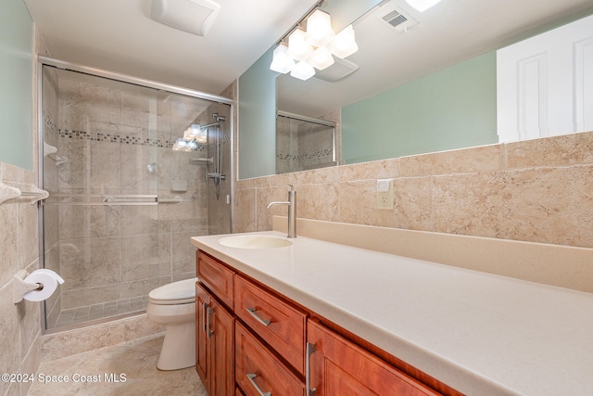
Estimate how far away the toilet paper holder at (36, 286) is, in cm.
116.6
